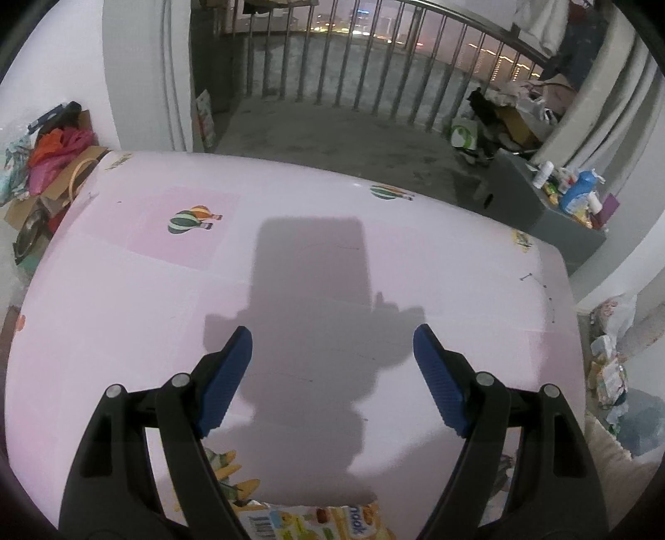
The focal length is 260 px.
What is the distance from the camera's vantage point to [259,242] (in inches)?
8.32

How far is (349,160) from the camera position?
123.4cm

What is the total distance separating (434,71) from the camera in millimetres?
1342

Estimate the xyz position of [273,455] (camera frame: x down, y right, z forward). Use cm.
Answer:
(11.5, -3.7, 12.0)

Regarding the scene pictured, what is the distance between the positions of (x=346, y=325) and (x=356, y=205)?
0.426 feet

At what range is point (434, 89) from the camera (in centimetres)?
146.1

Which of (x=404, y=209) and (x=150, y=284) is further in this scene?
(x=404, y=209)

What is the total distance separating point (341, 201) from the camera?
0.257 meters

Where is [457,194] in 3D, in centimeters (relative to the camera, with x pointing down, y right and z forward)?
(-37.3, 65.0, 121.0)

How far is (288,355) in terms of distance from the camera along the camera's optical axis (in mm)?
161

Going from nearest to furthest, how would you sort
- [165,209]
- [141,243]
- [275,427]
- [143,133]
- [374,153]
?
[275,427] → [141,243] → [165,209] → [143,133] → [374,153]

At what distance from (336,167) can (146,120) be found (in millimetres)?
898

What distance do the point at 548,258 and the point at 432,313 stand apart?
0.801ft

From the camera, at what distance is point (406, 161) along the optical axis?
52.31 inches

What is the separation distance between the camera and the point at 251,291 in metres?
0.184

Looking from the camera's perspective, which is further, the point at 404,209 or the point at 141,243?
the point at 404,209

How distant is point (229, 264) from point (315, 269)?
0.070m
